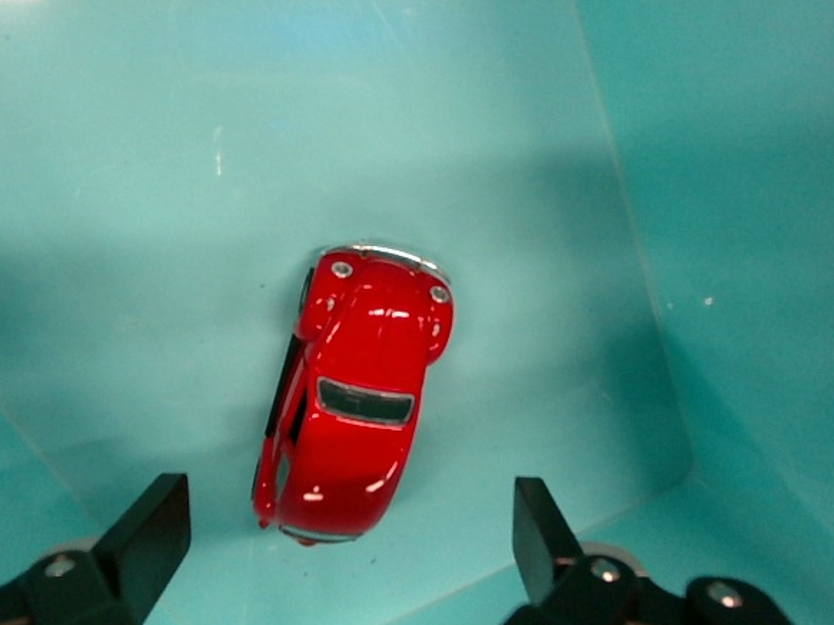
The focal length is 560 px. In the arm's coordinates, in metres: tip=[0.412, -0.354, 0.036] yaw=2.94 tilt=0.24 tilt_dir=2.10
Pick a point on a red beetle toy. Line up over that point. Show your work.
Red beetle toy: at (361, 408)
Spot straight below the gripper: (354, 481)
Gap right in the picture ≈ 0.002 m
Gap up in the picture ≈ 0.024 m
Picture right, in the arm's axes = (cos(yaw), sin(yaw)) = (cos(2.94), sin(2.94)) = (-0.980, 0.200)
Picture up, in the arm's axes = (-sin(yaw), cos(yaw)) = (-0.200, -0.980)
Move = gap right × picture right + gap up × picture up = 0.002 × (-0.980, 0.200) + 0.024 × (-0.200, -0.980) = (-0.007, -0.023) m
Target = tip + move = (0.412, -0.354) + (-0.007, -0.023) = (0.405, -0.377) m
Distance to move = √((-0.007)² + (-0.023)²) = 0.024 m
Lined up before moving (within 0.02 m)? 0.024 ≥ 0.02, so no
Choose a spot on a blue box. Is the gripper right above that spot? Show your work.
Blue box: at (733, 158)
Spot straight below the gripper: (354, 481)
Gap right in the picture ≈ 0.099 m
Gap up in the picture ≈ 0.095 m
Picture right, in the arm's axes = (cos(yaw), sin(yaw)) = (cos(2.94), sin(2.94)) = (-0.980, 0.200)
Picture up, in the arm's axes = (-sin(yaw), cos(yaw)) = (-0.200, -0.980)
Move = gap right × picture right + gap up × picture up = 0.099 × (-0.980, 0.200) + 0.095 × (-0.200, -0.980) = (-0.116, -0.073) m
Target = tip + move = (0.412, -0.354) + (-0.116, -0.073) = (0.296, -0.427) m
Distance to move = √((-0.116)² + (-0.073)²) = 0.137 m
Lined up (within 0.02 m)? 0.137 ≥ 0.02, so no
